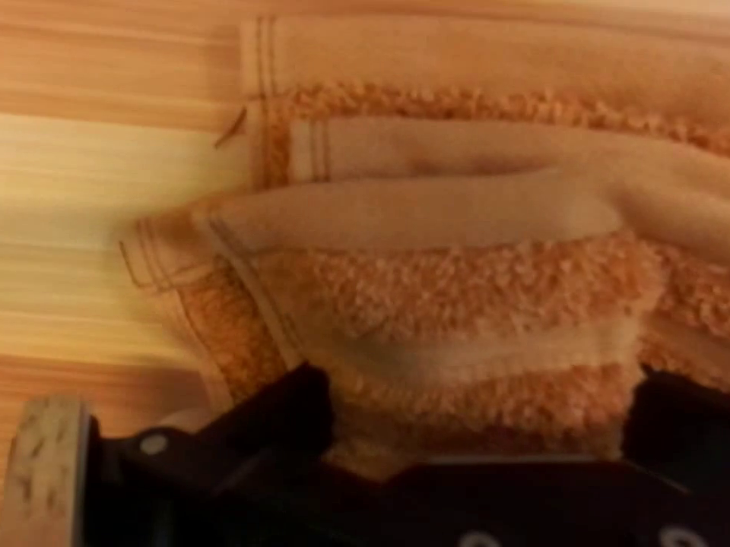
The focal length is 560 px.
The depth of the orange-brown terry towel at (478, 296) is 11.3 centimetres.
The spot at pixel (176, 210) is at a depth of 12.6 centimetres.
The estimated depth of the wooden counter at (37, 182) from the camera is 12.4 centimetres.
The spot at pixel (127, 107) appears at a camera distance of 11.7 centimetres.
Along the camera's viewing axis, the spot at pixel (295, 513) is 8.5 centimetres out.
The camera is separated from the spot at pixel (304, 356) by 12.5 centimetres.
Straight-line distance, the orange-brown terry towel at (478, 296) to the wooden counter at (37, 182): 10.0 centimetres.
